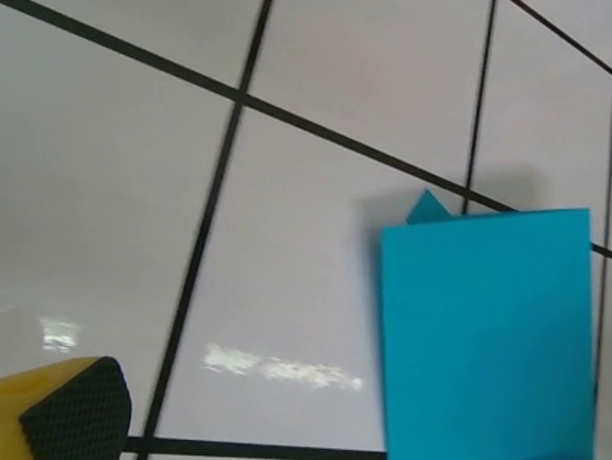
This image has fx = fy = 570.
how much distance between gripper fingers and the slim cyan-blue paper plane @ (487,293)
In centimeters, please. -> 12.5 cm
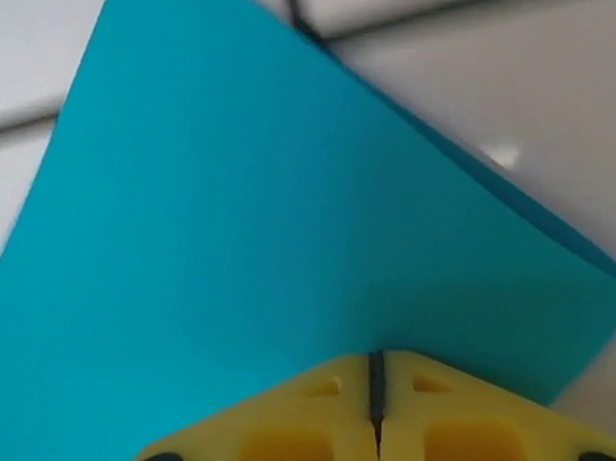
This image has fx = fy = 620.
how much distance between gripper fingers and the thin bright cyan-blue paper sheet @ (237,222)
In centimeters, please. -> 3.4 cm
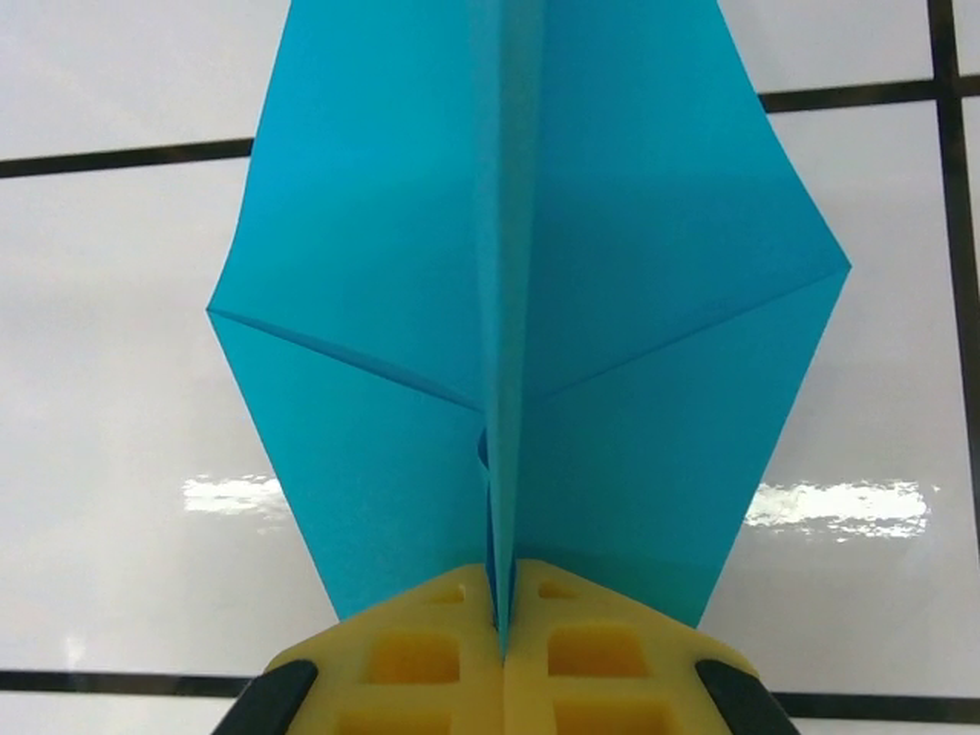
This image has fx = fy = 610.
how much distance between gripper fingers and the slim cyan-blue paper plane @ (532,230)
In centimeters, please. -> 5.8 cm
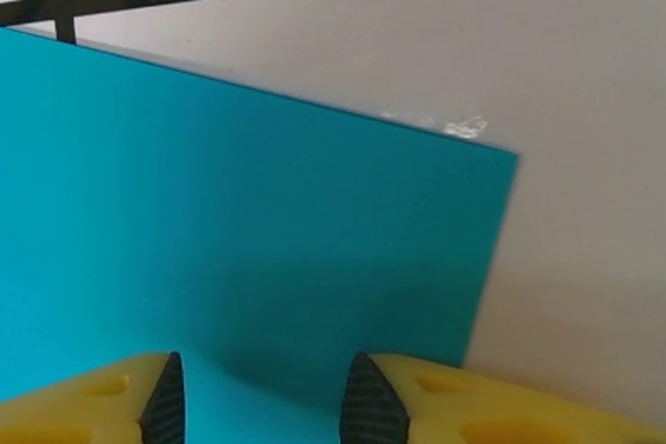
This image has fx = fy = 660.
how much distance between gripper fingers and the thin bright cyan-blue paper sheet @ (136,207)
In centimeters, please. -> 3.4 cm
